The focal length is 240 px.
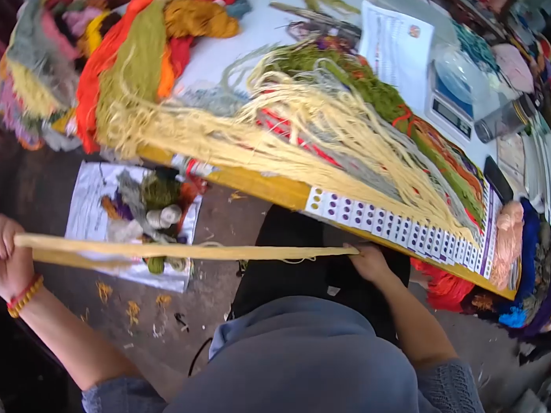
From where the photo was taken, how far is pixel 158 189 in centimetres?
97.5

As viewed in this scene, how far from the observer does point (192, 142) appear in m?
0.386

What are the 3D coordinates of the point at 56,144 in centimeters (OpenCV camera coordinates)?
(-60.9, -18.8, 45.8)

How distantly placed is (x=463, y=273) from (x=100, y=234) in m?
1.362

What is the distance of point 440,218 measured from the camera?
0.411 meters

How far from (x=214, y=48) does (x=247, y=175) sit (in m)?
0.317

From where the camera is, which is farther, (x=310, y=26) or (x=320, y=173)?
(x=310, y=26)

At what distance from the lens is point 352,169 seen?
39.6 cm

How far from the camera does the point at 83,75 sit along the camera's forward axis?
0.310 m

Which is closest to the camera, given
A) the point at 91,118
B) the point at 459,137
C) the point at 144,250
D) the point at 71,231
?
the point at 144,250

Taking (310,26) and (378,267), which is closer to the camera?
(378,267)

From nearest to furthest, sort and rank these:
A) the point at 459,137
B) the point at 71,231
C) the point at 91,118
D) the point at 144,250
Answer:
the point at 144,250
the point at 91,118
the point at 459,137
the point at 71,231

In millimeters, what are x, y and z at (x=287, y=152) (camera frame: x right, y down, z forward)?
(21, -88, 390)

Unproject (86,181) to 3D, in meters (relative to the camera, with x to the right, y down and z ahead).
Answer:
(-0.959, -0.145, 0.961)

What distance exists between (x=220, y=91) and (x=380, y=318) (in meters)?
0.562

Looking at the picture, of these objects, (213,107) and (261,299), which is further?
(261,299)

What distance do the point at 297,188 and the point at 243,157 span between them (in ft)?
0.335

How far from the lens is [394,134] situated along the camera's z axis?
15.80 inches

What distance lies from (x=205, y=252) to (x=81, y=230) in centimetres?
106.0

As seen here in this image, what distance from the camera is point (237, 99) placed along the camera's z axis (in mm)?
422

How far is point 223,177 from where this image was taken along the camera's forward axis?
1.284 feet

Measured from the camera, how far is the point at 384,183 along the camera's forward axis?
0.408m

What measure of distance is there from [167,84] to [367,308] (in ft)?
2.035
